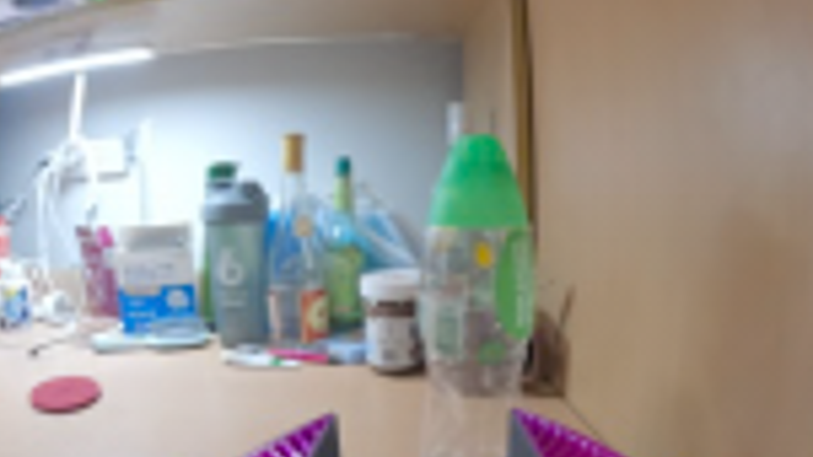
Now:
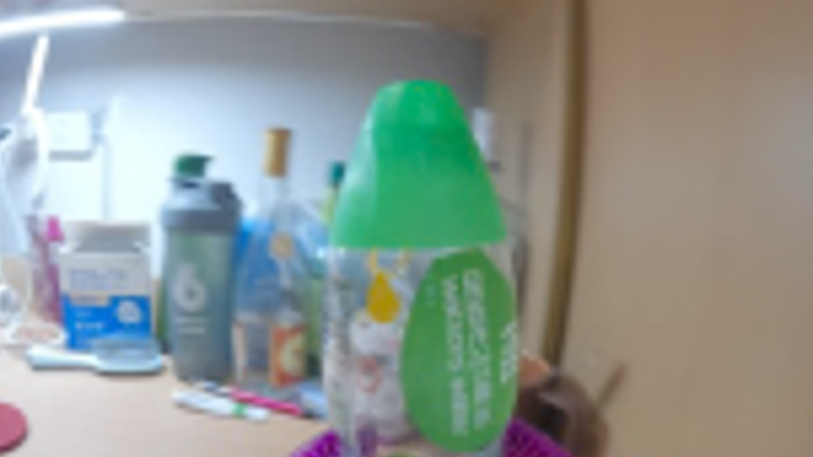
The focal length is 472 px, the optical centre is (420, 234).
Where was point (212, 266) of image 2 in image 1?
[247, 249]
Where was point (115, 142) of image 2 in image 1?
[148, 160]
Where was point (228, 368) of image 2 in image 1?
[265, 331]
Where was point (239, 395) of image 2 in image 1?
[276, 351]
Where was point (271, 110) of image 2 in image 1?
[282, 119]
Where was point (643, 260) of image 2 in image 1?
[577, 206]
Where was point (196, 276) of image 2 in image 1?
[235, 258]
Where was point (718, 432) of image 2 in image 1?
[636, 327]
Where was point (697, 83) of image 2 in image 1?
[597, 66]
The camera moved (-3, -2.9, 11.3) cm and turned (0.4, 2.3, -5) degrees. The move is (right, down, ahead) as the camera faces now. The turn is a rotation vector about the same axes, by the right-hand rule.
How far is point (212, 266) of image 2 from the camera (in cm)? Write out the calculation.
In image 1: (247, 249)
Lens distortion: too large to triangulate
Depth by eye ≈ 44.2 cm
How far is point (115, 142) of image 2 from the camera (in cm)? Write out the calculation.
In image 1: (148, 160)
Lens distortion: too large to triangulate
Depth by eye ≈ 67.9 cm
